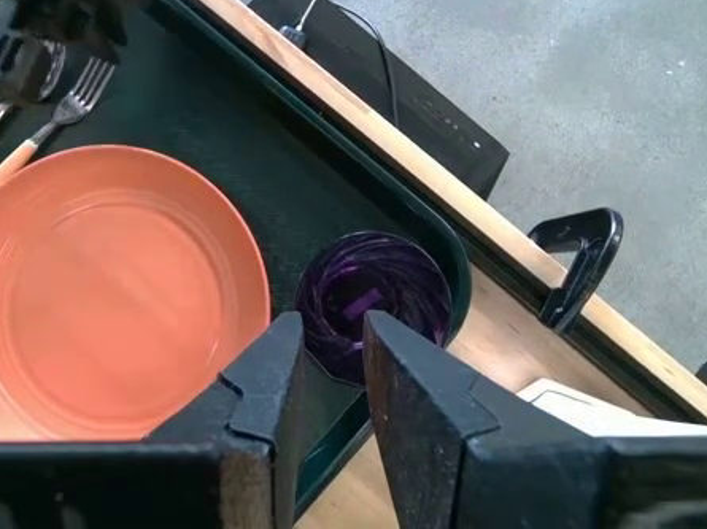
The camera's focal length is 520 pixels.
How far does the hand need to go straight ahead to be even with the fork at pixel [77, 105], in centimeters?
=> 34.0 centimeters.
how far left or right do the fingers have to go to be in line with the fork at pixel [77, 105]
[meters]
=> 0.187 meters to the left.
